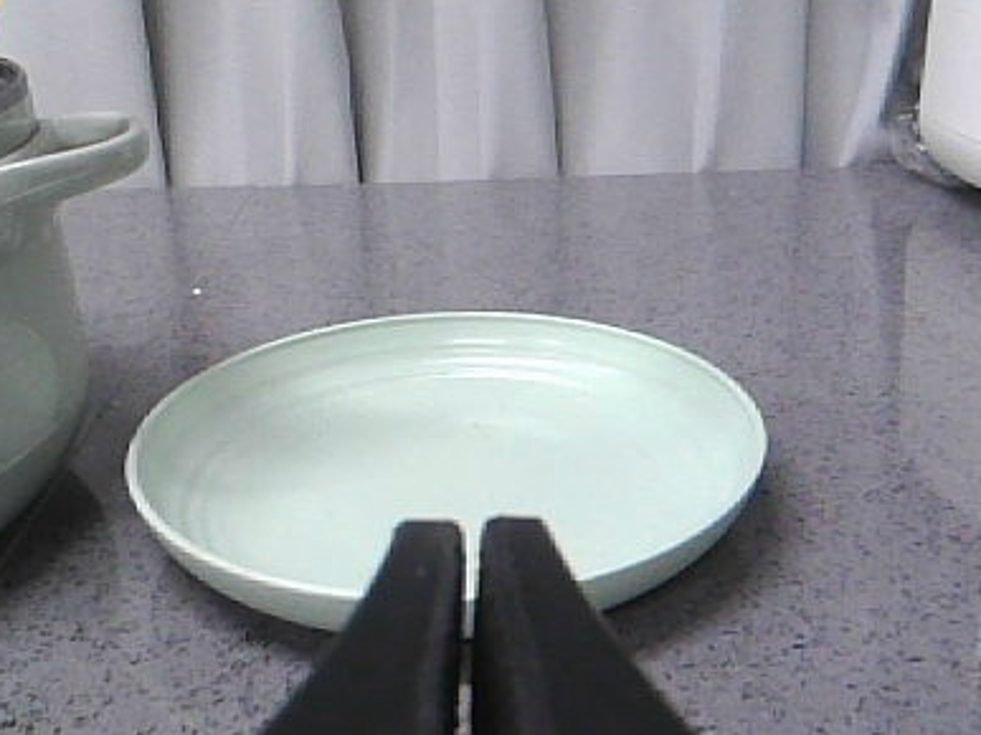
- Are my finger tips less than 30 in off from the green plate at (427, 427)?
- Yes
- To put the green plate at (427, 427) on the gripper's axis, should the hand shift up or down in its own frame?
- Down
